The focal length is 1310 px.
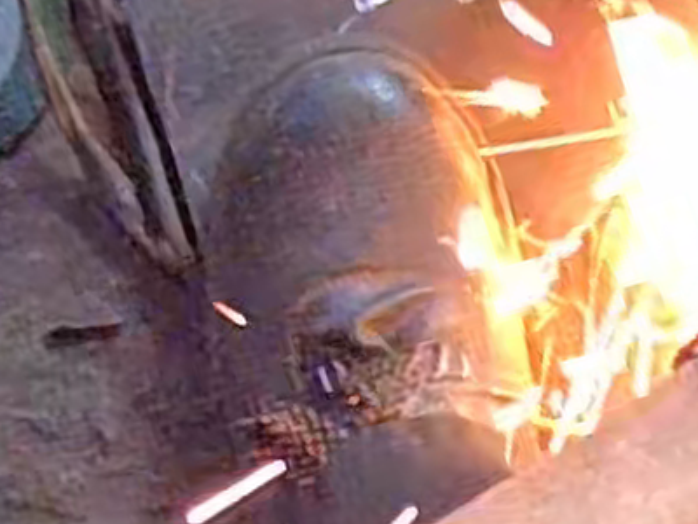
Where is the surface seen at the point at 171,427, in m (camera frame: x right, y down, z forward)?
(-0.068, 0.063, 0.495)

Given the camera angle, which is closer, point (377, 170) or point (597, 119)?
point (377, 170)

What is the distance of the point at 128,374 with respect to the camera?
0.50 m

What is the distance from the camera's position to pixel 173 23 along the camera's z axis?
0.48 meters

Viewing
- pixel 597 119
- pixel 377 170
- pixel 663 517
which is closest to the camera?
pixel 663 517

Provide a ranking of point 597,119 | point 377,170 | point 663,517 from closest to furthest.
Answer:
point 663,517
point 377,170
point 597,119

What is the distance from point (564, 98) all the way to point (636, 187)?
0.128 ft

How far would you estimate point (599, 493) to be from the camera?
256 mm

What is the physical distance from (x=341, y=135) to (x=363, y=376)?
0.253 feet

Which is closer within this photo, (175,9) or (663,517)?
(663,517)

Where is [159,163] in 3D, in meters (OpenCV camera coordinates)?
(-0.070, -0.037, 0.480)

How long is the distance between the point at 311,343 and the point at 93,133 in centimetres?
12.6

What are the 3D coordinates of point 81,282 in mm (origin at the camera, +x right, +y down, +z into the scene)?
(-103, 8, 494)

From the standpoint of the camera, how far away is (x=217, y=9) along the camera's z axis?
0.48 m

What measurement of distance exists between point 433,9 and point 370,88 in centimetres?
5.5

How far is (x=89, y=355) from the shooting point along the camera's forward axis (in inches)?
19.54

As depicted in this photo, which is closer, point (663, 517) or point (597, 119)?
point (663, 517)

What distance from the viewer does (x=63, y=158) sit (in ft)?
1.61

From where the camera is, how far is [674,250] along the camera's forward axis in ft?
1.52

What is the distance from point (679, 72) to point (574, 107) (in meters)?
0.04

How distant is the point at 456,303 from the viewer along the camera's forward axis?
0.41 metres

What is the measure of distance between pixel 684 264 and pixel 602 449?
0.21 meters

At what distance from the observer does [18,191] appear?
493 millimetres
